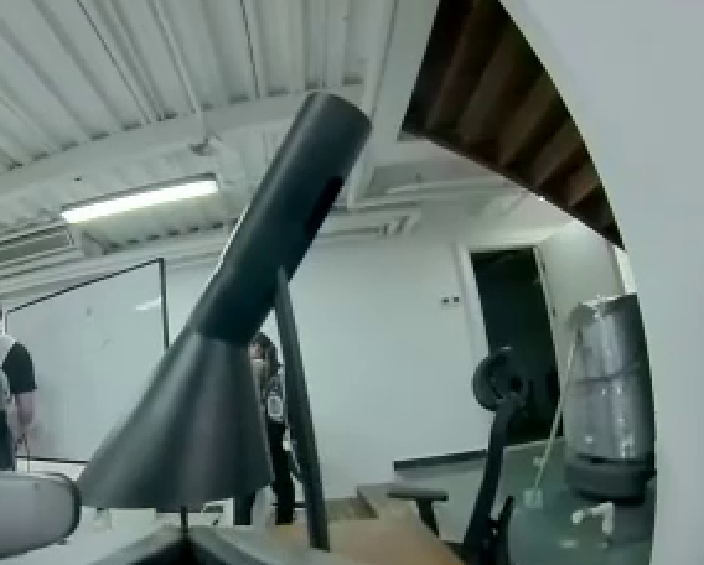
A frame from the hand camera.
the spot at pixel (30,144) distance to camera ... 75.9 in
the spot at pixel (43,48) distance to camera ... 55.2 in
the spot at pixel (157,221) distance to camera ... 134.1 in
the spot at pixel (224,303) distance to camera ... 8.3 in
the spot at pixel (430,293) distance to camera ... 156.3 in
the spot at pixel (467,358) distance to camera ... 151.8 in
